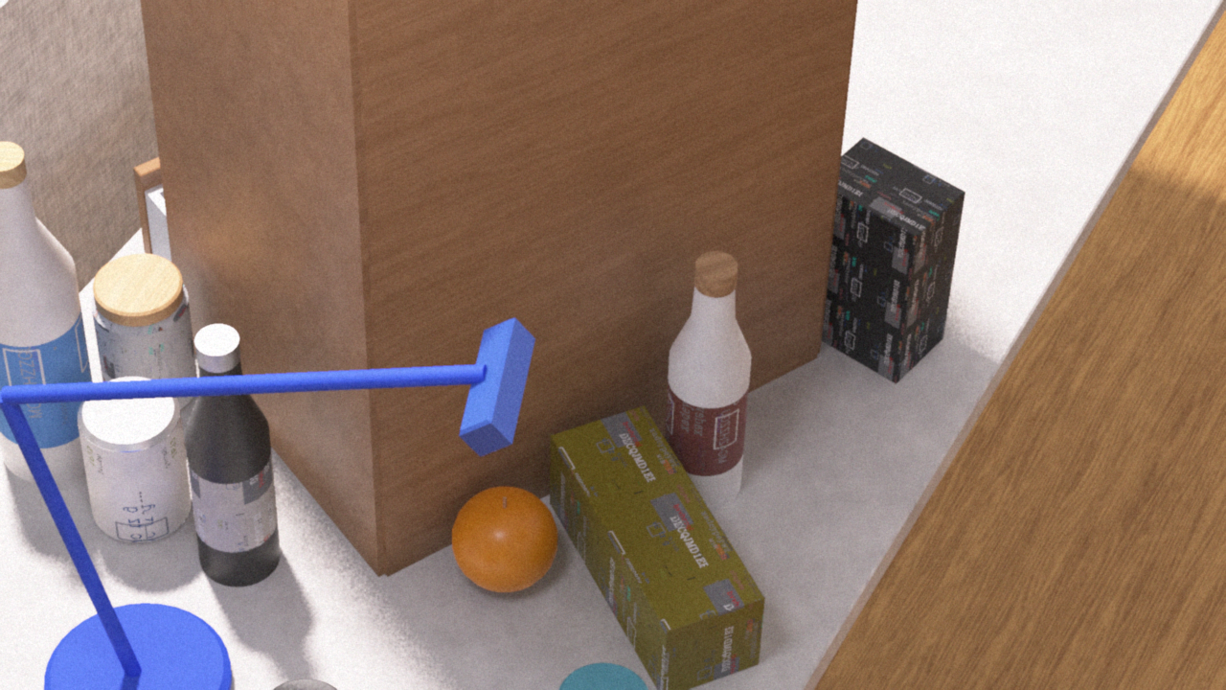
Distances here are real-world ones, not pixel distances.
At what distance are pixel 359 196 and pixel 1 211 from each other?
309mm

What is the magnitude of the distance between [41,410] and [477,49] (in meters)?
0.508

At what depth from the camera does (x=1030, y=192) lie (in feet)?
8.053

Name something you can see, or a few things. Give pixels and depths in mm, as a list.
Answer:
- can [135, 466]: 2098 mm
- jar [143, 320]: 2170 mm

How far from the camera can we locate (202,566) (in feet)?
7.034

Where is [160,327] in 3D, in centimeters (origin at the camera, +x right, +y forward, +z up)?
(-34.0, 218.0, 1.3)

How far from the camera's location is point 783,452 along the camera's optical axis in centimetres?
224.2

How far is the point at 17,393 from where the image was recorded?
1856 mm

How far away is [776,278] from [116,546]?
21.08 inches

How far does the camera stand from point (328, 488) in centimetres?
216.1

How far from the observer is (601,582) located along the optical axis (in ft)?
6.999

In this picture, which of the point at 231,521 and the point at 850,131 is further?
the point at 850,131

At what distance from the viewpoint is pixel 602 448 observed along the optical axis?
2.136 metres

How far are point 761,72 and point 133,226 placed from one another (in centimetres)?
77.5

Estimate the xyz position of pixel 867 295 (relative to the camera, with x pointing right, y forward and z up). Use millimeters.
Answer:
(198, 2256, 38)

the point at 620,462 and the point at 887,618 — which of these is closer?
the point at 620,462

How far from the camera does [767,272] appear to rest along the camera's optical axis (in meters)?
2.197

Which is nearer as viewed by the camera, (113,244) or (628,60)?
(628,60)
